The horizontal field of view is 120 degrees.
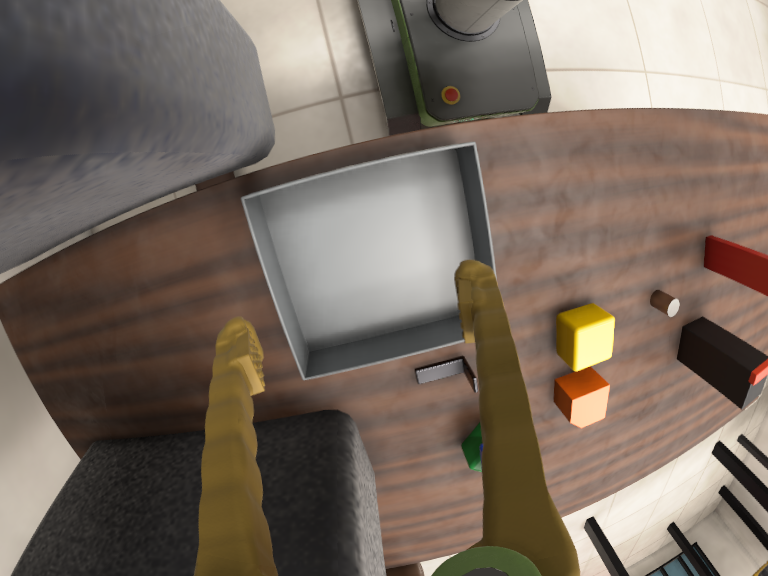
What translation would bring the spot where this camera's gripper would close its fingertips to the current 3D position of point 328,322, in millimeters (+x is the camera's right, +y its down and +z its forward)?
(-44, 25, 205)

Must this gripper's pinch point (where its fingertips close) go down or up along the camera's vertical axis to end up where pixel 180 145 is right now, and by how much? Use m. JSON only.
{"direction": "up", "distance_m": 0.083}

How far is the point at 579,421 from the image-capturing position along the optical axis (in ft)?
1.341

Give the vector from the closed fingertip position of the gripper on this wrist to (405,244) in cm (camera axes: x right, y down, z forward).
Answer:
(3.5, -5.4, 18.5)

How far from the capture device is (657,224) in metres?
0.381

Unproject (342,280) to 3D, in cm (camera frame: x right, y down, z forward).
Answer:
(-4.2, -0.8, 36.4)

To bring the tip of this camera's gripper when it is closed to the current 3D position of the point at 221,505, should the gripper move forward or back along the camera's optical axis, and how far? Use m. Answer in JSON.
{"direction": "back", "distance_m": 0.108}

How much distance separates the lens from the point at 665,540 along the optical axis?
2.547m

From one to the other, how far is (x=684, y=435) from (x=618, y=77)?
4.019 feet

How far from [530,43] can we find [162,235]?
3.470 feet

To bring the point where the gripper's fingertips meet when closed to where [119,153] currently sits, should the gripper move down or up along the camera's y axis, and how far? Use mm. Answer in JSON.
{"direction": "up", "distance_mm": 62}

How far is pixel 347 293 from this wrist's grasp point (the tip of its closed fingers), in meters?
0.198

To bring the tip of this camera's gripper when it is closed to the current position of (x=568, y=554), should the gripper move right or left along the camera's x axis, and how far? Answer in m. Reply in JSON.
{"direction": "right", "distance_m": 0.042}

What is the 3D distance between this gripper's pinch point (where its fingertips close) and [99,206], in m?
0.200

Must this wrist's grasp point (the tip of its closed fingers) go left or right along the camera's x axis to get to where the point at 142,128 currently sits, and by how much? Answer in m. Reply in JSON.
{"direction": "left", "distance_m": 0.081}

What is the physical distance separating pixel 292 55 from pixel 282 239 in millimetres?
897

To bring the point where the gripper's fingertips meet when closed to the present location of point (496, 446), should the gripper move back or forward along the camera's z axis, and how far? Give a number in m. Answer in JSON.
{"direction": "back", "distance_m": 0.105}

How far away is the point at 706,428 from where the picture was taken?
0.565 meters

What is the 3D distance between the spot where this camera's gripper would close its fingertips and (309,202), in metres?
0.195

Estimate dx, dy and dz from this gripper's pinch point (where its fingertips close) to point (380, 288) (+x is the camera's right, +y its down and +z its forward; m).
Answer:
(0.010, -0.011, 0.198)
